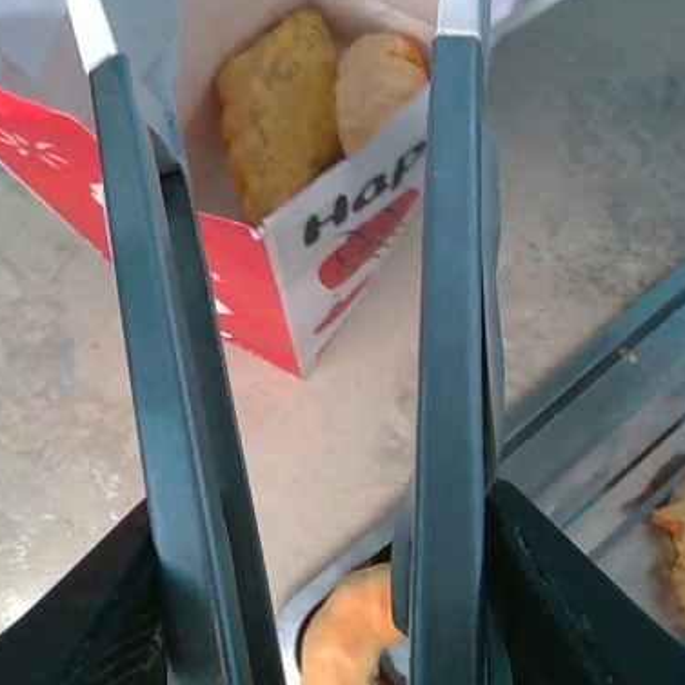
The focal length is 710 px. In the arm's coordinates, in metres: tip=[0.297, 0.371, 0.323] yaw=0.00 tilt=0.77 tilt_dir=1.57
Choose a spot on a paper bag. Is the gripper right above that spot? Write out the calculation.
Paper bag: pixel (349, 237)
Going straight down, the gripper lands at: (337, 491)
Error right in the image ~ 0.005 m
Error up in the image ~ 0.075 m
Image right, in the arm's axes = (cos(yaw), sin(yaw)) = (cos(0.00), sin(0.00)) = (1.000, 0.000)
Image up, in the arm's axes = (-sin(yaw), cos(yaw)) = (0.000, 1.000)
Move = error right * image right + error up * image up = 0.005 * (1.000, 0.000) + 0.075 * (0.000, 1.000) = (0.005, 0.075) m
Target = tip + move = (0.297, 0.371) + (0.005, 0.075) = (0.302, 0.446) m
Length of the move = sqrt(0.005**2 + 0.075**2) = 0.075 m
Lined up (within 0.02 m)? 0.075 >= 0.02, so no
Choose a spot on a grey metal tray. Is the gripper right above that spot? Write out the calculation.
Grey metal tray: pixel (609, 409)
Going straight down, the gripper lands at: (337, 491)
Error right in the image ~ 0.155 m
Error up in the image ~ 0.043 m
Image right, in the arm's axes = (cos(yaw), sin(yaw)) = (cos(0.00), sin(0.00)) = (1.000, 0.000)
Image up, in the arm's axes = (-sin(yaw), cos(yaw)) = (0.000, 1.000)
Move = error right * image right + error up * image up = 0.155 * (1.000, 0.000) + 0.043 * (0.000, 1.000) = (0.155, 0.043) m
Target = tip + move = (0.297, 0.371) + (0.155, 0.043) = (0.452, 0.414) m
Length of the move = sqrt(0.155**2 + 0.043**2) = 0.161 m
Lined up (within 0.02 m)? 0.161 >= 0.02, so no
